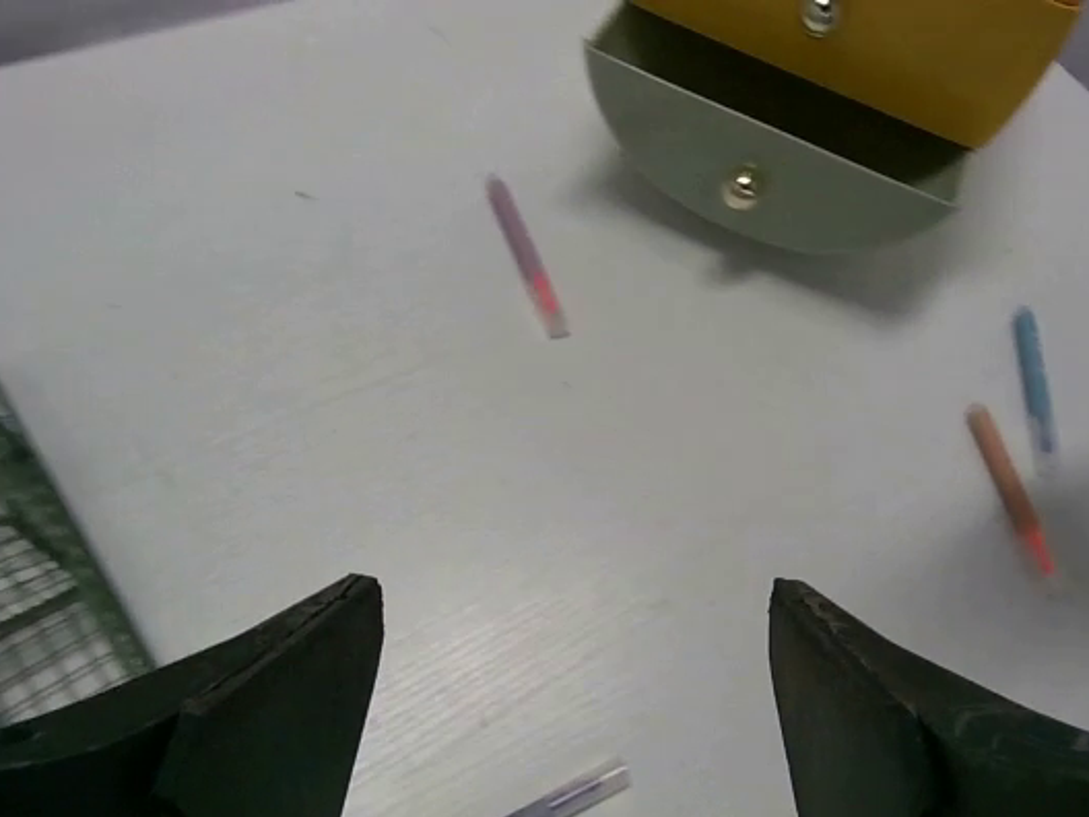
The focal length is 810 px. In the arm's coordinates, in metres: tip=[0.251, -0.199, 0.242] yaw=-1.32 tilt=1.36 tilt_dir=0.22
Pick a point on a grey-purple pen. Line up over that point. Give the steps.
Grey-purple pen: at (500, 197)
Spot straight below the gripper: (504, 778)
Error right in the image ≈ -0.025 m
Error up in the image ≈ 0.341 m
Image right, in the arm's axes = (cos(yaw), sin(yaw)) = (cos(-1.32), sin(-1.32)) = (0.248, -0.969)
Image up, in the arm's axes = (-sin(yaw), cos(yaw)) = (0.969, 0.248)
Move = error right × image right + error up × image up = -0.025 × (0.248, -0.969) + 0.341 × (0.969, 0.248) = (0.324, 0.109) m
Target = tip + move = (0.251, -0.199) + (0.324, 0.109) = (0.575, -0.090) m
Length of the move = √(0.324² + 0.109²) = 0.342 m
Lined up already (within 0.02 m)? 0.342 ≥ 0.02, so no
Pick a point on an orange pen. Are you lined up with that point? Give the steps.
Orange pen: at (980, 423)
Spot straight below the gripper: (504, 778)
Error right in the image ≈ 0.264 m
Error up in the image ≈ 0.204 m
Image right, in the arm's axes = (cos(yaw), sin(yaw)) = (cos(-1.32), sin(-1.32)) = (0.248, -0.969)
Image up, in the arm's axes = (-sin(yaw), cos(yaw)) = (0.969, 0.248)
Move = error right × image right + error up × image up = 0.264 × (0.248, -0.969) + 0.204 × (0.969, 0.248) = (0.263, -0.205) m
Target = tip + move = (0.251, -0.199) + (0.263, -0.205) = (0.514, -0.404) m
Length of the move = √(0.263² + (-0.205)²) = 0.333 m
Lined up (within 0.02 m)? 0.333 ≥ 0.02, so no
